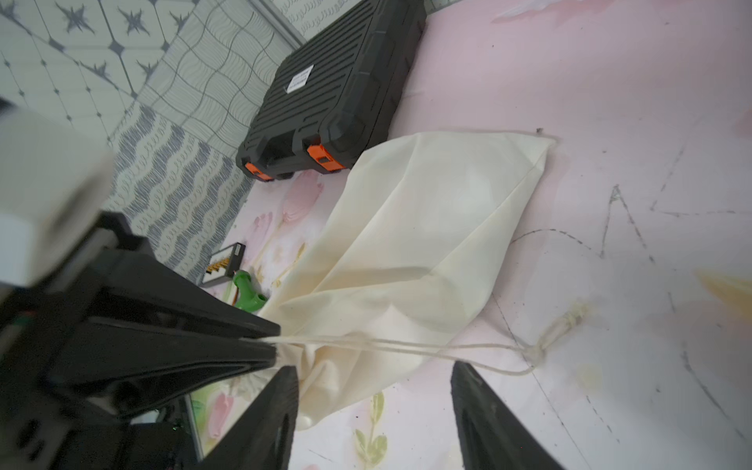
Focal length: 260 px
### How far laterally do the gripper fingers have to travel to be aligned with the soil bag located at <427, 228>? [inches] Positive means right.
+1.7

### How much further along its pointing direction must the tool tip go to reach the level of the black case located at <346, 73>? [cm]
34.7

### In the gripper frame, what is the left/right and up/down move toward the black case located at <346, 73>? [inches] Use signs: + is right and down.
-1.6, -4.1

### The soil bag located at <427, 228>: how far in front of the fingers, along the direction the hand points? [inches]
5.0

